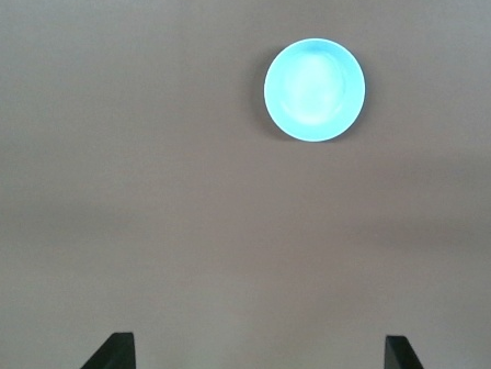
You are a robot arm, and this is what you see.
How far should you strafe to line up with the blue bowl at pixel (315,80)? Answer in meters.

right 0.044 m

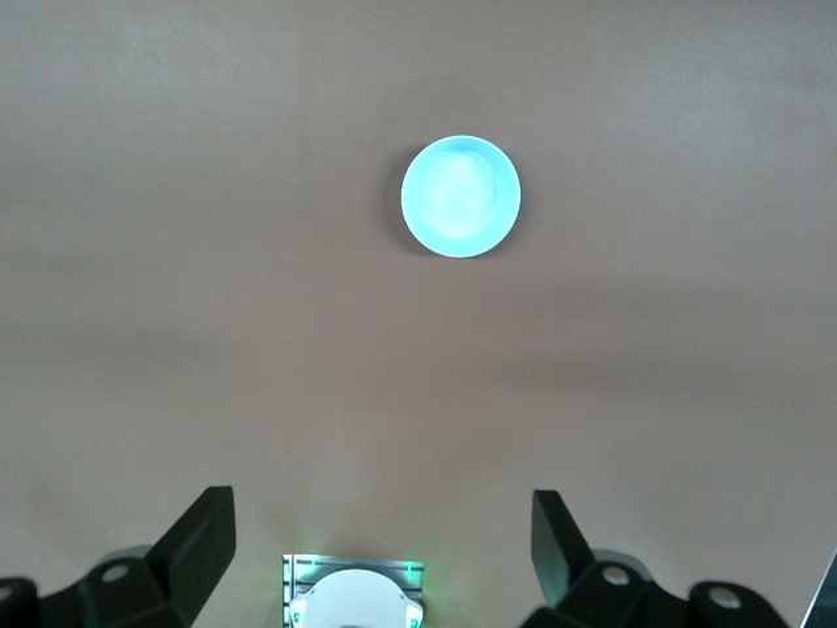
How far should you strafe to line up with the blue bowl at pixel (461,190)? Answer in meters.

right 0.056 m

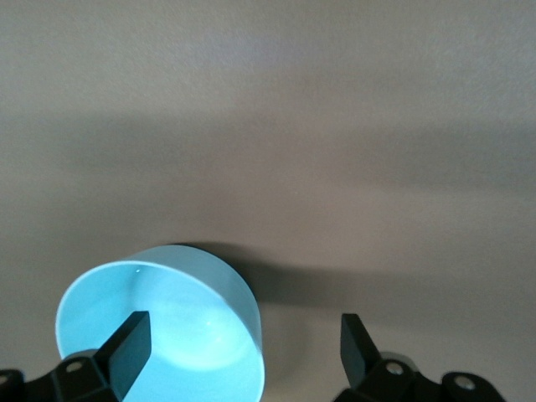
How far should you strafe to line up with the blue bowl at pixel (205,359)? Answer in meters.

left 0.033 m

